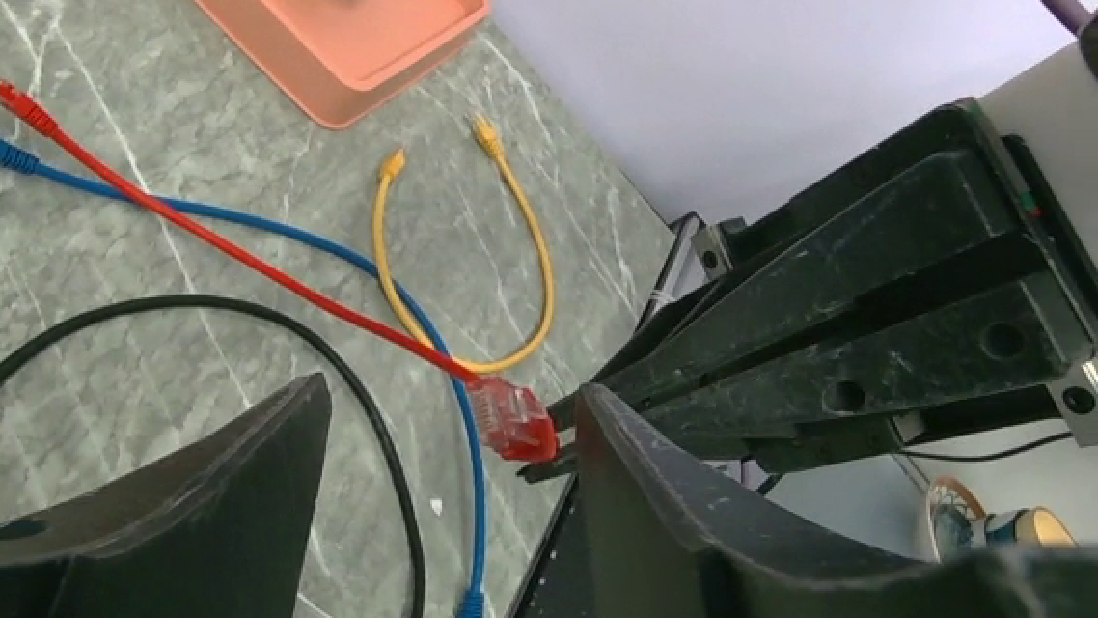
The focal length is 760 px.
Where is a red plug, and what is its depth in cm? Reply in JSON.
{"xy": [512, 420], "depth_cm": 14.7}
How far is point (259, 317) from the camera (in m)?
0.42
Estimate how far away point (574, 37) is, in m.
0.74
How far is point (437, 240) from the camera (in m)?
0.53
